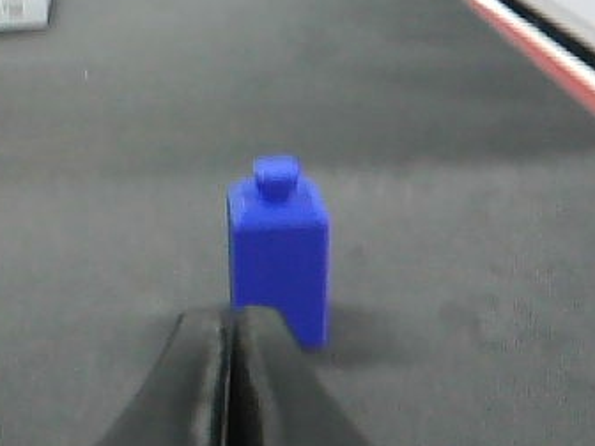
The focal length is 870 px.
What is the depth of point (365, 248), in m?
0.546
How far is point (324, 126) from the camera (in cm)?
75.2
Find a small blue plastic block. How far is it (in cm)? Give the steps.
Location: (275, 209)
Edges: (229, 252), (326, 252)
Span in pixels = 326 - 229 = 97 px
Real span ≈ 4.7 cm
Distance from the camera = focal length · real span / span in pixels = 870 · 4.7 / 97 = 42.2 cm
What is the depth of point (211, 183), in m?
0.647
